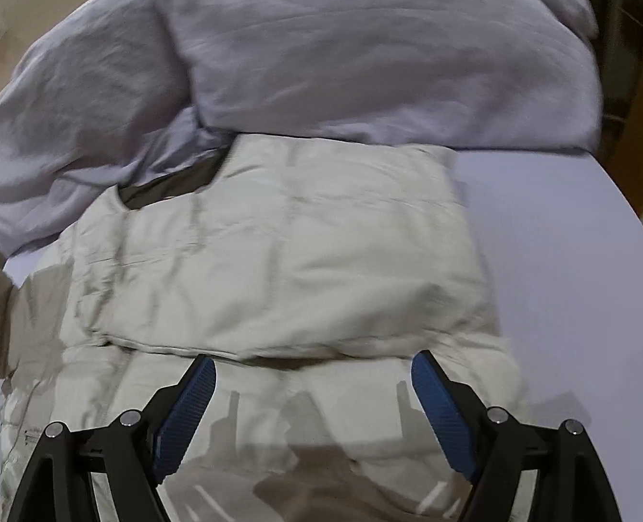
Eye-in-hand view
Need to know if the spot at 527,176 is further from the camera than the cream-white padded jacket @ 276,263. Return JSON.
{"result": true}
Distance of the pale lilac bed sheet @ 555,254 from the lens? Answer in m. Return JSON.
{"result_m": 0.198}
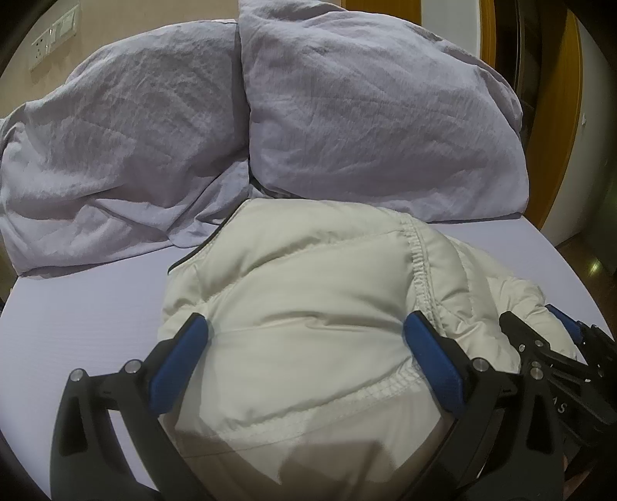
Need to know if the cream puffy quilted jacket @ 309,293 is further from the camera than the spot at 461,363. Return JSON.
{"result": true}
Distance of the spot at 196,188 from the lens? Answer in m. Return JSON.
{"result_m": 0.282}
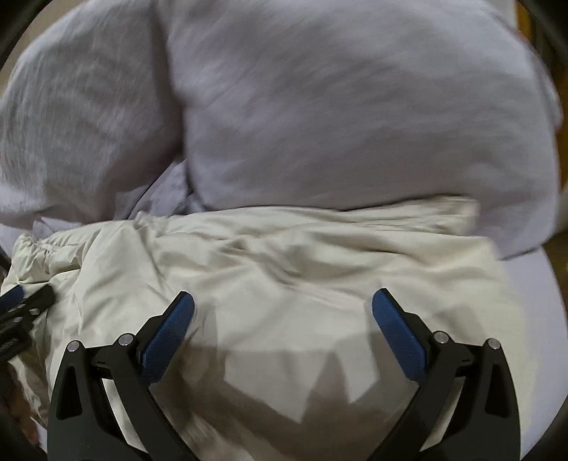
Need to know if the spot at 237,132 is further from the camera than the spot at 329,162. Return JSON.
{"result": false}
Distance of the spot at 221,198 from the lens? Answer in m. Return JSON.
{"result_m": 0.183}
